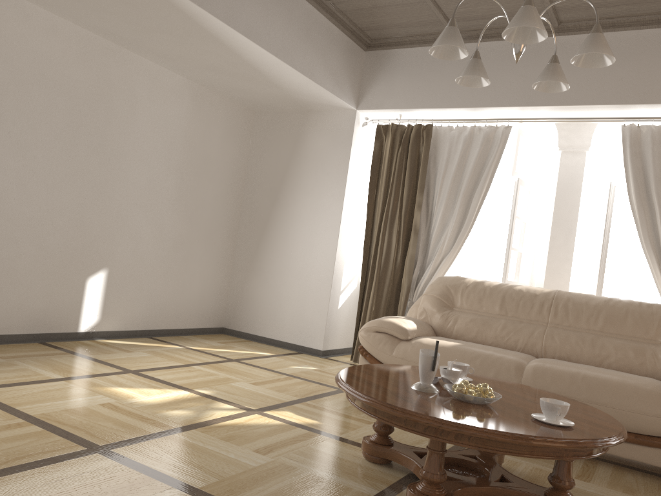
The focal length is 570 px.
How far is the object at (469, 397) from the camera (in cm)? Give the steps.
Opposite edges: (443, 386), (502, 397)
True size ~ 23.6 cm
Size in the image = sqrt((502 - 443)**2 + (397 - 386)**2) = 60 px
Distance from the camera = focal length * true size / size in the image = 570 * 23.6 / 60 = 224.2 cm
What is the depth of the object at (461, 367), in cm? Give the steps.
Opposite edges: (447, 366), (473, 372)
True size ~ 12.9 cm
Size in the image = sqrt((473 - 447)**2 + (372 - 366)**2) = 27 px
Distance from the camera = focal length * true size / size in the image = 570 * 12.9 / 27 = 272.3 cm
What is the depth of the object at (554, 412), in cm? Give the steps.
Opposite edges: (540, 405), (569, 405)
True size ~ 10.9 cm
Size in the image = 569 - 540 = 29 px
Distance from the camera = focal length * true size / size in the image = 570 * 10.9 / 29 = 214.2 cm
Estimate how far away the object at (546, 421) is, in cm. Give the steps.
Opposite edges: (531, 415), (574, 424)
True size ~ 16.1 cm
Size in the image = sqrt((574 - 531)**2 + (424 - 415)**2) = 44 px
Distance from the camera = focal length * true size / size in the image = 570 * 16.1 / 44 = 208.6 cm
